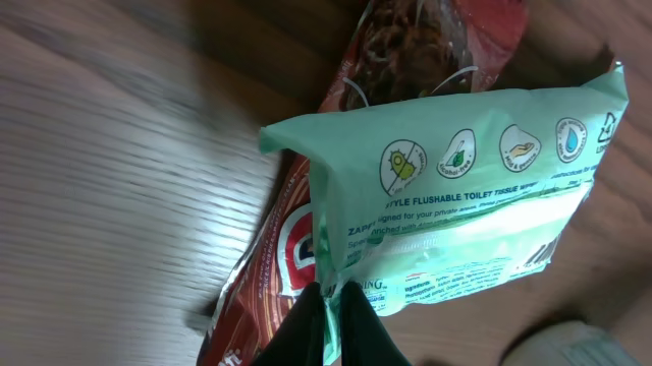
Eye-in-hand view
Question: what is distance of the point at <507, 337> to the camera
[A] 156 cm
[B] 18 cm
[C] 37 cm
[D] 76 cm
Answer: B

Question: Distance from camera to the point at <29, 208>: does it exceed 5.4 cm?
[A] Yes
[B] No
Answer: A

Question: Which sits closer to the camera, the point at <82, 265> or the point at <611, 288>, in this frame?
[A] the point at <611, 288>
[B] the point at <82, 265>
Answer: B

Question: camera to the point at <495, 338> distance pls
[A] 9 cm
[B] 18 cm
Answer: B

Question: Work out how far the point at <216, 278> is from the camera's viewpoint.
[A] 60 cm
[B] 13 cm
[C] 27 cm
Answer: B

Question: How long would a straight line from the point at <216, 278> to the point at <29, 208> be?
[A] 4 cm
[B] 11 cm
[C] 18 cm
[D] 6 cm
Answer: D

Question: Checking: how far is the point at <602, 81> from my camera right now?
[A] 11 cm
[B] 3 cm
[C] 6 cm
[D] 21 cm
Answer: A

